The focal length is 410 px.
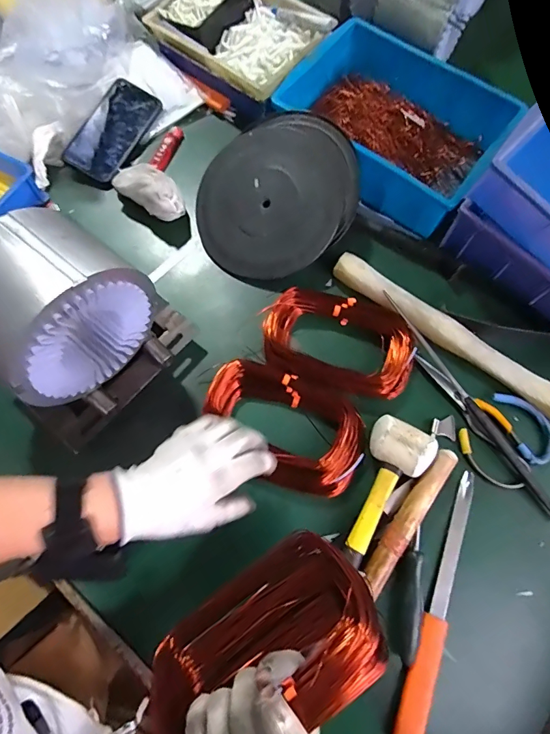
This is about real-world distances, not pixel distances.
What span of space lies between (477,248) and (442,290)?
0.07 meters

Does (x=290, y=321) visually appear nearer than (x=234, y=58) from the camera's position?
Yes

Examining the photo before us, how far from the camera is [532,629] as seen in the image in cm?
42.1

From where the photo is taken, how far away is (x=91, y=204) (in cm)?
60.7

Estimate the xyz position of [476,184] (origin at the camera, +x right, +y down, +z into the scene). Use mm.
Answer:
(238, -215, 488)

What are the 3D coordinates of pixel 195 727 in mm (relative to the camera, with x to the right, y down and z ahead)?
(-51, 230, 264)

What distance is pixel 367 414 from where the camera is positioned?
511 millimetres

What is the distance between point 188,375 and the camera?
1.713ft

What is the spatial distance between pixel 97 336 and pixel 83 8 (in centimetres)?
59.2

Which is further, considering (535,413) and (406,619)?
(535,413)

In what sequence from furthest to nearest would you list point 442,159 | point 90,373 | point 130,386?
point 442,159 > point 130,386 > point 90,373

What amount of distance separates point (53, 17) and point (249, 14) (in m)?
0.30

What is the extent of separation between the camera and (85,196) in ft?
2.01

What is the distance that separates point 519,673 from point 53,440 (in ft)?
1.79

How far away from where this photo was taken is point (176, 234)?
592 mm

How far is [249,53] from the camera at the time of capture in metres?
0.63

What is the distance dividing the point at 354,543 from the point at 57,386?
0.34 meters

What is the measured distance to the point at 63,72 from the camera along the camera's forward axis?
632mm

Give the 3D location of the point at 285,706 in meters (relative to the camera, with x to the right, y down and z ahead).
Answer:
(0.006, 0.205, 0.249)

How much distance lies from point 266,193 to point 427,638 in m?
0.55

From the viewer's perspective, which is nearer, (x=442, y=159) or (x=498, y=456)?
(x=498, y=456)

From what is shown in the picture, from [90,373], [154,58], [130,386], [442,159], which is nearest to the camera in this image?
[90,373]

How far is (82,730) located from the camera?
0.32 metres
